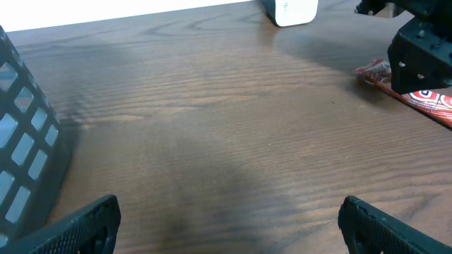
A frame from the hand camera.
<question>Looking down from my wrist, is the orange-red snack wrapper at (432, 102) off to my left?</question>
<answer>no</answer>
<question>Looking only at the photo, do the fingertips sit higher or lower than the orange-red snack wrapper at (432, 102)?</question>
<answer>lower</answer>
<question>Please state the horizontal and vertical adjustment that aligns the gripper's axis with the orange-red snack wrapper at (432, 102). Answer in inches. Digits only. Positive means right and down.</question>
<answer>(10, 1)</answer>
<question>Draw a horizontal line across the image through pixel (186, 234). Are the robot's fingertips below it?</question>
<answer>no</answer>
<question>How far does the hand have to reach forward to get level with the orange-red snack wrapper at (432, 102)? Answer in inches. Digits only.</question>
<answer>8</answer>
